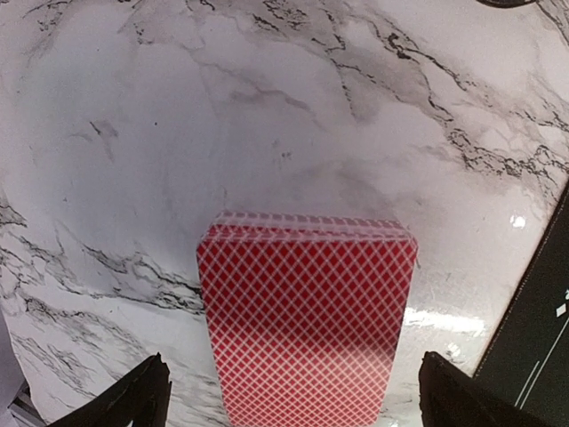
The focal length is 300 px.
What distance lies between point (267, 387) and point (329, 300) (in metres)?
0.045

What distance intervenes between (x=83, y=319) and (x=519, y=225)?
198 millimetres

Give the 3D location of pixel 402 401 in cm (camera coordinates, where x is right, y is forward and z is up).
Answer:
(5.6, 12.4, -9.1)

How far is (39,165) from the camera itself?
0.094m

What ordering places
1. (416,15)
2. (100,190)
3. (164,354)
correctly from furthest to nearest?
(164,354) → (100,190) → (416,15)

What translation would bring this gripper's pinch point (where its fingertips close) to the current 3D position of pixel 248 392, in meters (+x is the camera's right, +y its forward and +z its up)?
(-0.017, 0.007, -0.012)

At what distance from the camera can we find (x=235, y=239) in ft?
0.270

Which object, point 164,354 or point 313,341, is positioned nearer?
point 313,341

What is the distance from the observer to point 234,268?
0.084m

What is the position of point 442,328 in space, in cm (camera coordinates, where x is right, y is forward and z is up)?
(6.4, 10.9, -4.6)

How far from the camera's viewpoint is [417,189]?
0.092 meters

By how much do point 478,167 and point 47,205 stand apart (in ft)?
0.557

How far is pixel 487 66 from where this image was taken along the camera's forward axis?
0.255ft

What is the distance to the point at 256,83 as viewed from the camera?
8.5 cm

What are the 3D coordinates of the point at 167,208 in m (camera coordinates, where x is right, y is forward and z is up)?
(-0.042, 0.098, 0.004)

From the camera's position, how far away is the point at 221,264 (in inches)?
3.29

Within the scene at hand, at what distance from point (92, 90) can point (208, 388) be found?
137 mm

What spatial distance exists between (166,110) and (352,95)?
0.194 ft

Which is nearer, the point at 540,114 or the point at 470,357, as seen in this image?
the point at 540,114

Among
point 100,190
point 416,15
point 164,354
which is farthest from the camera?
point 164,354

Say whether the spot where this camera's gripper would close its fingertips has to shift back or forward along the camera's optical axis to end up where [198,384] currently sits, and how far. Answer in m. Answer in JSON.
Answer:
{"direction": "forward", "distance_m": 0.031}

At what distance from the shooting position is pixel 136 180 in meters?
0.095

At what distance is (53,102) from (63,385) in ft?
0.572

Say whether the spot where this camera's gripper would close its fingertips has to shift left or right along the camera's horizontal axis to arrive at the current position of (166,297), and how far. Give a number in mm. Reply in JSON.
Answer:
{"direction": "left", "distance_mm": 50}

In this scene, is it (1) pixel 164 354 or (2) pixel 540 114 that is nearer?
(2) pixel 540 114

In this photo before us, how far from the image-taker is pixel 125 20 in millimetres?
77

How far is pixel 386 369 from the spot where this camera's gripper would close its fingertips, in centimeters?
3.4
